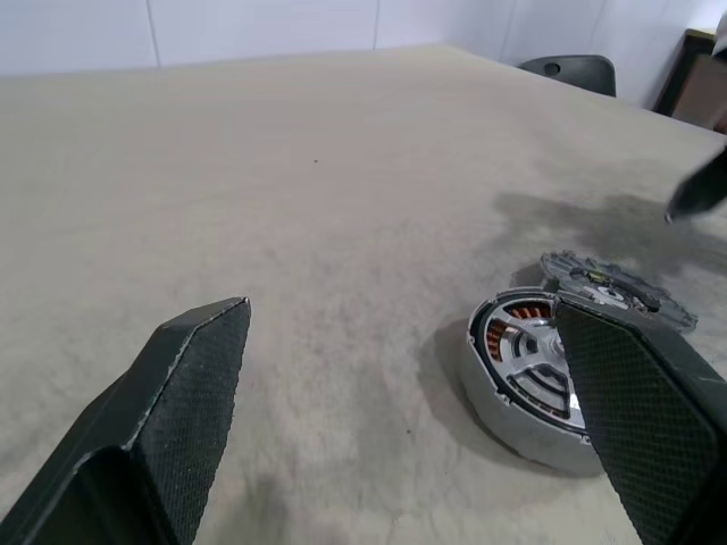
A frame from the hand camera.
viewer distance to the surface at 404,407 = 203 millimeters.
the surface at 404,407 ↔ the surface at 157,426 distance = 155 millimeters.
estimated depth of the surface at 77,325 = 225 millimeters.
